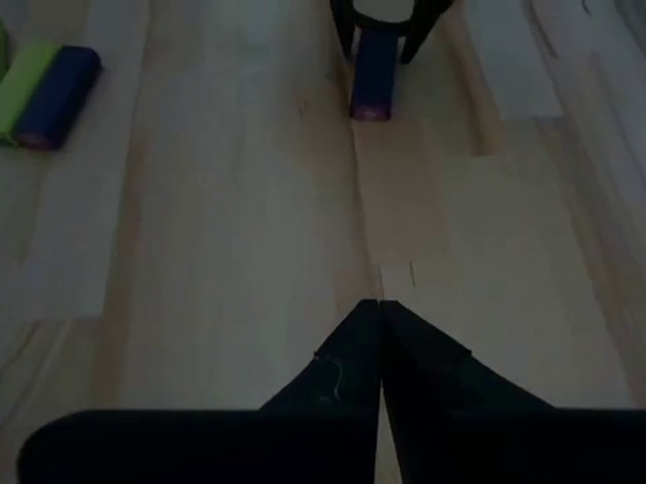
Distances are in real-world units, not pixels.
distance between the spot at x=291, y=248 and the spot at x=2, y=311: 149 mm
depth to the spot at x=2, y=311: 224 mm
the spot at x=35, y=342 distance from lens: 216 mm
